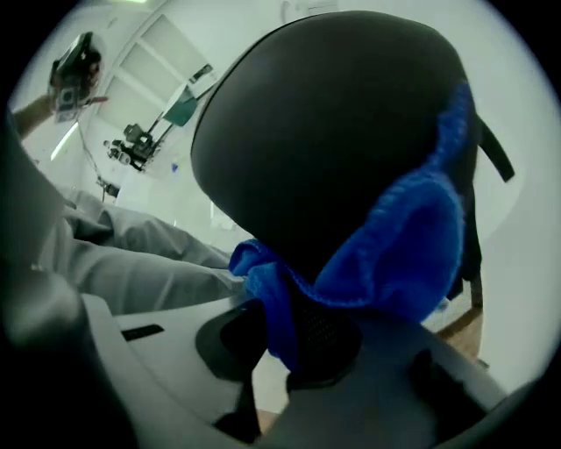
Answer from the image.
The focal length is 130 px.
Relative to the camera, the surface at column 228, row 313 sits at a depth of 0.066 m.
Along the optical axis, the surface at column 196, row 194 is offset behind the surface at column 317, row 298 by 1.056 m.
By my estimate, the surface at column 186, row 199 is 1.205 m from the camera.
From the viewpoint, the surface at column 166, row 179 is farther than the surface at column 196, row 210 by approximately 0.487 m.
The surface at column 238, row 315 sits 0.066 m from the camera.
The actual distance between the surface at column 166, row 179 and the surface at column 228, row 313 is close to 2.427 m.
As the crow flies, the surface at column 238, row 315 to the surface at column 196, row 210 is 1.292 m.
